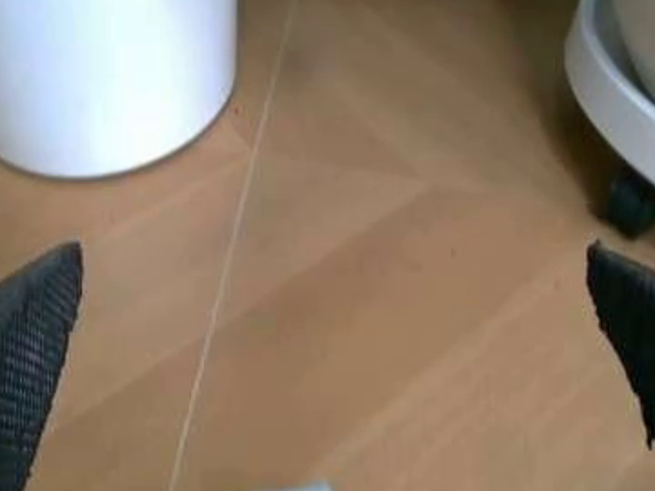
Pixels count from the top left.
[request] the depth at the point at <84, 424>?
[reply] Around 47.4 cm.
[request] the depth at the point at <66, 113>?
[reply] Around 59.0 cm.
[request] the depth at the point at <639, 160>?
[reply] Around 60.4 cm.
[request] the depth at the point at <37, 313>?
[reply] Around 8.7 cm.
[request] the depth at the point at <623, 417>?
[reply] Around 53.0 cm.
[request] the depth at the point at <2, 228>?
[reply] Around 58.8 cm.
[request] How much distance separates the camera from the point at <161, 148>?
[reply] 65.3 cm or so.
